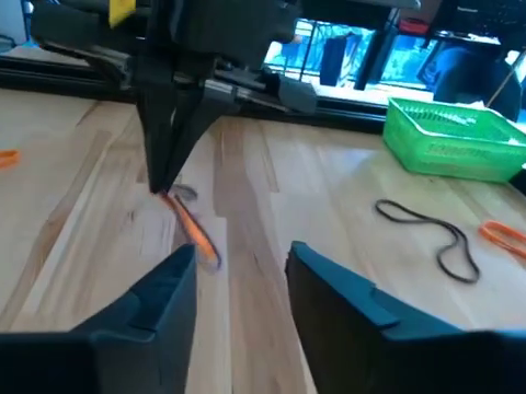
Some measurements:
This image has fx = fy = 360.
**Please report the distance between the lens and the green basket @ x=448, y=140. Report lengths in inches.**
15.4

**left/right distance from the fingertips to the green basket
Report lengths in inches. Count right as positive.**
9.8

